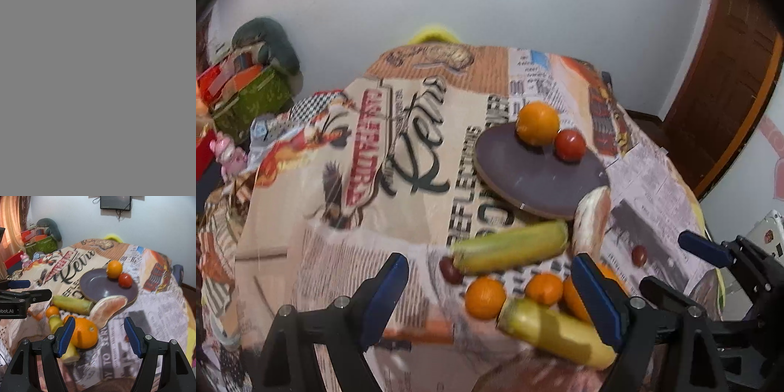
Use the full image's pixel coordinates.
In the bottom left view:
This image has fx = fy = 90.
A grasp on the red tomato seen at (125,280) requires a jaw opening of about 2.0 inches.
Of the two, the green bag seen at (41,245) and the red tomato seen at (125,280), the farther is the green bag.
